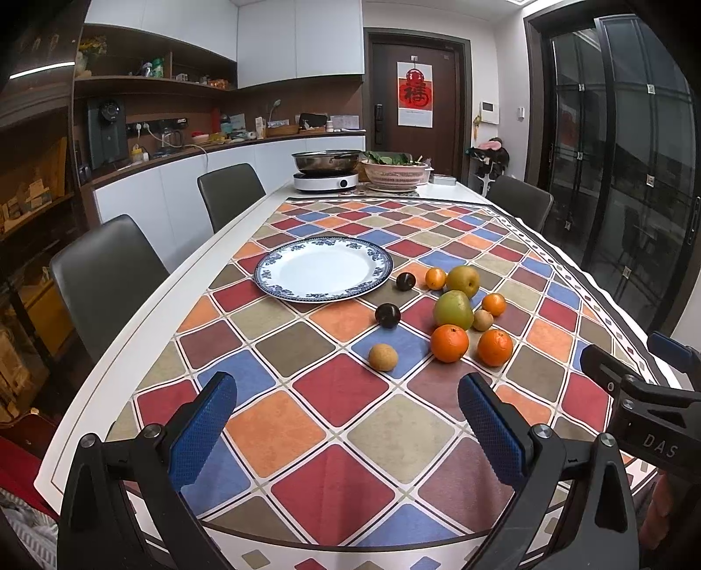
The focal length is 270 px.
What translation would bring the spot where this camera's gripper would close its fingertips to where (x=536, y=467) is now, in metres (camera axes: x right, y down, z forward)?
(0.050, 0.009, -0.084)

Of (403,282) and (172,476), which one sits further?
(403,282)

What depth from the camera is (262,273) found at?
40.7 cm

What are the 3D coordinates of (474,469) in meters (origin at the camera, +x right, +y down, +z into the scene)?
(0.101, 0.135, 0.165)

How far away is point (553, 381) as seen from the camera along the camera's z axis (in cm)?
22.3

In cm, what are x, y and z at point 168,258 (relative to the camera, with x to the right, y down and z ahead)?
(-80.2, -18.1, 101.0)

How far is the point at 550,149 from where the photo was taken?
1338 mm

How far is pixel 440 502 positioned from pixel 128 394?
1.070ft

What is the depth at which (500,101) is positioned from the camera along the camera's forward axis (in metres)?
1.650

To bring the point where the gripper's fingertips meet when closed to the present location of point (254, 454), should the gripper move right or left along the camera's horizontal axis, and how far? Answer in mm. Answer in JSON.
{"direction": "left", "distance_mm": 76}

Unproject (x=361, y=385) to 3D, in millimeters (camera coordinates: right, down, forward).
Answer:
(13, 82, 245)

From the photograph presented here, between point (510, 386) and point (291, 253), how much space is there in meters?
0.401

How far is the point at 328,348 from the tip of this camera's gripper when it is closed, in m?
0.161

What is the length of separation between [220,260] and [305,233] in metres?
0.195

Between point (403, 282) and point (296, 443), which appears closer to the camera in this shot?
point (296, 443)

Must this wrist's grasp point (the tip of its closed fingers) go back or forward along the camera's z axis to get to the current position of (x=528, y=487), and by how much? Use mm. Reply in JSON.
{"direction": "back", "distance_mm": 89}

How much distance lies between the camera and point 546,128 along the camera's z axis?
126.9 cm

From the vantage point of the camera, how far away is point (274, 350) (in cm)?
28.5

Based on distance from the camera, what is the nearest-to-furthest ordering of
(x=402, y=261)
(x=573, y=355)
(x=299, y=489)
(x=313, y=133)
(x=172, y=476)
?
(x=172, y=476)
(x=299, y=489)
(x=573, y=355)
(x=402, y=261)
(x=313, y=133)

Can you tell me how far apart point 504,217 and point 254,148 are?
1.886 m

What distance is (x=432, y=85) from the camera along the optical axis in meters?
1.838

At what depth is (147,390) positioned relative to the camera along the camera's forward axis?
223 millimetres

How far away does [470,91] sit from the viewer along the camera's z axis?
5.561ft

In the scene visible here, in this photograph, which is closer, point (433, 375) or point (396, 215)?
point (433, 375)

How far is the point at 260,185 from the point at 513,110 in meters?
2.094

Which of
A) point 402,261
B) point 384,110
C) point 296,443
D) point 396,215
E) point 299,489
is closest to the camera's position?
point 299,489

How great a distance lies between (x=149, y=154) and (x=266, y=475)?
1.750m
